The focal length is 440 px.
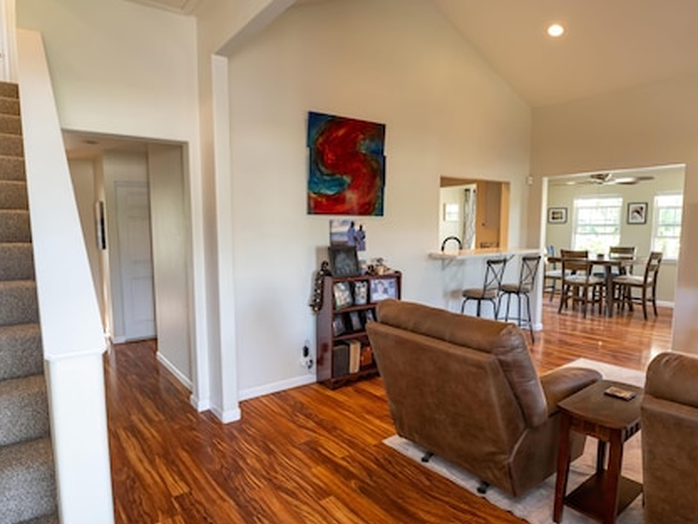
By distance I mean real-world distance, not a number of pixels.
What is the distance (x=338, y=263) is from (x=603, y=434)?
2554 millimetres

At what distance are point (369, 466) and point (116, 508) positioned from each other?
1443 mm

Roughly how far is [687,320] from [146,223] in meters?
6.39

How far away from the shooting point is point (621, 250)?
8544 millimetres

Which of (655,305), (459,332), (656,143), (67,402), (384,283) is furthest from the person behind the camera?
(655,305)

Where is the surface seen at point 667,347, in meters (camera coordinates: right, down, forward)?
(3.84, 1.05, 5.56)

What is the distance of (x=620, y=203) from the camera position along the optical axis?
30.3 ft

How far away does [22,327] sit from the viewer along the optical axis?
1.85 metres

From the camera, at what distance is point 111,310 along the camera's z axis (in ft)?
17.9

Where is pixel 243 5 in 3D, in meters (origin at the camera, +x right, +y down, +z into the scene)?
(-0.66, -1.57, 2.75)

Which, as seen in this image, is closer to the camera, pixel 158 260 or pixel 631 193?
pixel 158 260

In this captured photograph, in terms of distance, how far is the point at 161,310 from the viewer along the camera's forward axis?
187 inches

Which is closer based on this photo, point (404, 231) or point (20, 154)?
point (20, 154)

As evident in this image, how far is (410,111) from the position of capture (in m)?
4.92

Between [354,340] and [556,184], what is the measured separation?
756 cm

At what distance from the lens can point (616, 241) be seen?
30.6 feet

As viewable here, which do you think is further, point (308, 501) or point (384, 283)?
point (384, 283)

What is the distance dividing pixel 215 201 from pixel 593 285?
672 centimetres

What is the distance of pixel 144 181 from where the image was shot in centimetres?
545

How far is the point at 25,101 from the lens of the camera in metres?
1.76

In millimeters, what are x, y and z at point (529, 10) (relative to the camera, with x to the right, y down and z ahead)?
(1877, -2627, 4861)

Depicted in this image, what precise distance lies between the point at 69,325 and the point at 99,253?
17.5 feet

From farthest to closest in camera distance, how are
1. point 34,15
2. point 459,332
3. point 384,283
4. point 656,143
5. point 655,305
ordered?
point 655,305 > point 656,143 > point 384,283 > point 34,15 > point 459,332
